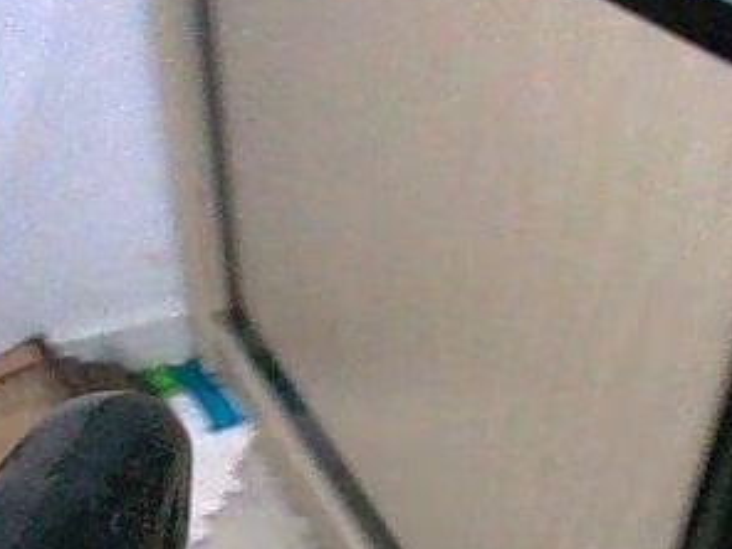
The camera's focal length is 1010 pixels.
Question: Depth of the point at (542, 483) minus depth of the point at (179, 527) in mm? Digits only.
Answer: 524

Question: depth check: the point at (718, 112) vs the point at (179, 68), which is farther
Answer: point at (179, 68)

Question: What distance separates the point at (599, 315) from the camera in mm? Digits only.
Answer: 520

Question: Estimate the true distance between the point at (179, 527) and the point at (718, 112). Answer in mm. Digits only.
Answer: 364

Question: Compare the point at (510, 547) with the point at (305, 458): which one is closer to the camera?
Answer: point at (510, 547)

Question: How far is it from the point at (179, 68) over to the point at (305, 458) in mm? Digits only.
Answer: 427

